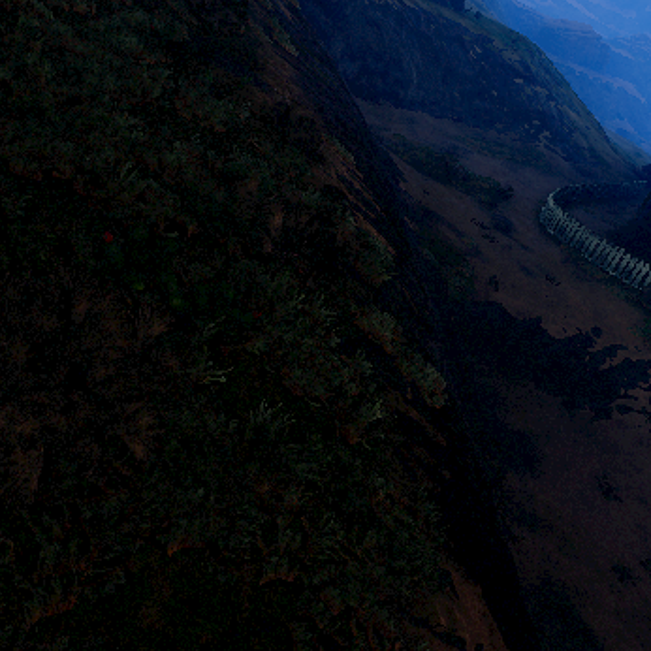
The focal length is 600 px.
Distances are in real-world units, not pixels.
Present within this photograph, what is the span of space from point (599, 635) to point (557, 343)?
8361 millimetres

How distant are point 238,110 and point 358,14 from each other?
2805cm

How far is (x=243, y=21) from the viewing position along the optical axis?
1285 centimetres

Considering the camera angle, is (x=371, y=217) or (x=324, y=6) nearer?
(x=371, y=217)

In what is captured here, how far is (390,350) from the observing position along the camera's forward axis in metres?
6.17

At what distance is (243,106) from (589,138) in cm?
4043

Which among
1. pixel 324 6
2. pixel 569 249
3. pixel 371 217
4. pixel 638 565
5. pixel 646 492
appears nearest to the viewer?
pixel 371 217

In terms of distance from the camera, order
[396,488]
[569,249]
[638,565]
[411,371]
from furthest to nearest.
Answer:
[569,249] → [638,565] → [411,371] → [396,488]

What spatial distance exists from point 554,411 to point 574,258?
7.80 m

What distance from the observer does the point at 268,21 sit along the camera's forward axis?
14179mm

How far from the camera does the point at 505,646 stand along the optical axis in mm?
4563

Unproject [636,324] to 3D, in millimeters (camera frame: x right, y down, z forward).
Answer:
(9722, -77, 18442)

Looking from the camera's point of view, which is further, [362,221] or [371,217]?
[371,217]

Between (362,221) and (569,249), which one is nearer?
(362,221)

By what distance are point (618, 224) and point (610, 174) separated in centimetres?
1354

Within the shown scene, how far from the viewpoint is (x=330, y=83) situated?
1535 cm

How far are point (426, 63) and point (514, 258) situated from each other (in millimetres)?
21341

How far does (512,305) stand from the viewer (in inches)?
689

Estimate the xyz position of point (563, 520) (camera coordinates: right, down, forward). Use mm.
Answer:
(5080, 4108, 12802)

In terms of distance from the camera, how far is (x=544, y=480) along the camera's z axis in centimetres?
1369

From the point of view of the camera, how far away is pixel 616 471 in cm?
1479

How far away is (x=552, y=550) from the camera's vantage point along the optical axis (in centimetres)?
1192

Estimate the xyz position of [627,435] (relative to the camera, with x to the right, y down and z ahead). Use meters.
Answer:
(7.98, 2.86, 15.73)
